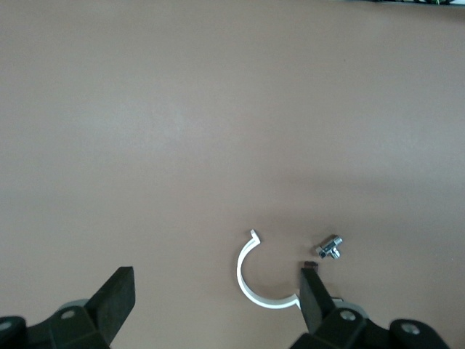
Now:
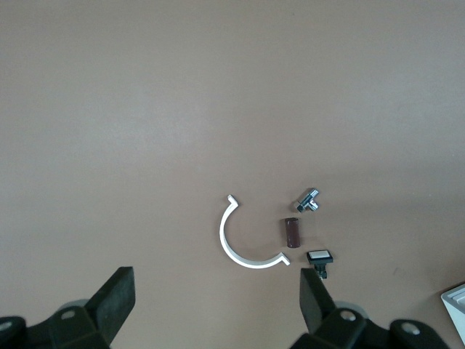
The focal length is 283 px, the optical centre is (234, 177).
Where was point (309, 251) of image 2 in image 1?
hidden
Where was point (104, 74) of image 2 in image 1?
[145, 89]
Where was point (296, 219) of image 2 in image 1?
[316, 264]
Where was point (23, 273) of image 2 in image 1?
[28, 276]
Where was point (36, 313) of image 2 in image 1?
[34, 319]
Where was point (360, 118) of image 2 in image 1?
[395, 172]
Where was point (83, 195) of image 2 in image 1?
[103, 207]
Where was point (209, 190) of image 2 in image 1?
[233, 222]
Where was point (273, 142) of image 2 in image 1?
[305, 184]
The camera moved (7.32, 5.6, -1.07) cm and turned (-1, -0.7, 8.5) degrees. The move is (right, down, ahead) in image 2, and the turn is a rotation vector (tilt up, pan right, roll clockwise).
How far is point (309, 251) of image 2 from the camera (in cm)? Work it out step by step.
Same point in image 1: hidden, so can't triangulate
Estimated depth ≈ 63.2 cm
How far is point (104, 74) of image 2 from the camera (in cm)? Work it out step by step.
Same point in image 1: (145, 89)
Lens distortion: small
Corrected for the turn = (145, 89) rotated by (1, 0.7, -8.5) degrees = (136, 98)
Disparity in x = 136 - 104 = 32 px
Pixels from centre = 136 - 234 = -98 px
Depth = (focal length × move right - pixels from centre × move ahead) / disparity = (283 × 7.32 - (-98) × (-1.07)) / 32 = (2071.56 - 104.86) / 32 = 1966.7 / 32 = 61.5 cm
